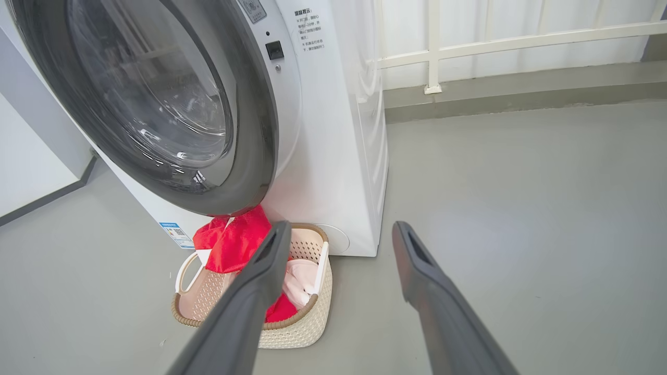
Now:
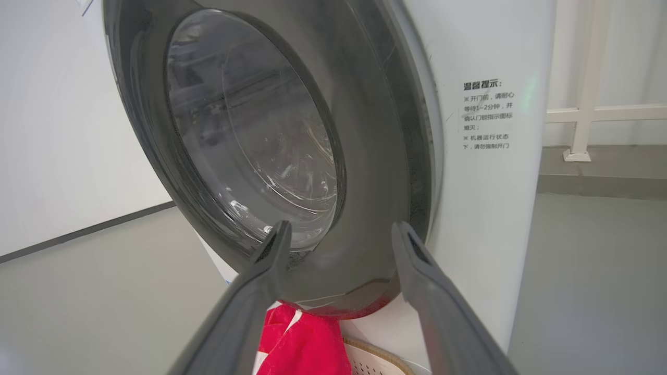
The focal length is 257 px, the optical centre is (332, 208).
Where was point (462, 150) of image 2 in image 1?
[303, 52]
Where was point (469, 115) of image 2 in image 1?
[301, 30]
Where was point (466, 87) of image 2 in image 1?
[296, 14]
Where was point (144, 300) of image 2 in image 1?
[71, 275]
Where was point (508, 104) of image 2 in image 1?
[317, 22]
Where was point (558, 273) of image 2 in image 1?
[418, 168]
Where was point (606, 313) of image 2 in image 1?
[445, 185]
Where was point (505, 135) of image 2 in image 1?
[321, 40]
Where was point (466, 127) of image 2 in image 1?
[301, 37]
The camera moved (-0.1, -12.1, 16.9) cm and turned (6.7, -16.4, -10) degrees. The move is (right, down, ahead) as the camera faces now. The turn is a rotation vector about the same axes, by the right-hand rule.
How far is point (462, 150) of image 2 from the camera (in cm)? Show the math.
Same point in image 1: (303, 52)
Lens distortion: small
Corrected for the turn = (303, 52) rotated by (-6.7, 16.4, 10) degrees = (401, 91)
Shift in x = 401 − 462 = -61 px
Pixels from centre = 401 − 332 = 69 px
Depth = (focal length × move right − pixels from centre × move ahead) ÷ shift = (257 × (-0.1) − 69 × 16.9) ÷ (-61) = (-25.7 − 1166.1) ÷ (-61) = -1191.8 ÷ (-61) = 19.5 cm
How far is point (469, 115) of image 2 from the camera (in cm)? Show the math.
Same point in image 1: (301, 30)
Lens distortion: small
Corrected for the turn = (301, 30) rotated by (-6.7, 16.4, 10) degrees = (402, 72)
Shift in x = 402 − 469 = -67 px
Pixels from centre = 402 − 332 = 70 px
Depth = (focal length × move right − pixels from centre × move ahead) ÷ shift = (257 × (-0.1) − 70 × 16.9) ÷ (-67) = (-25.7 − 1183) ÷ (-67) = -1208.7 ÷ (-67) = 18.0 cm
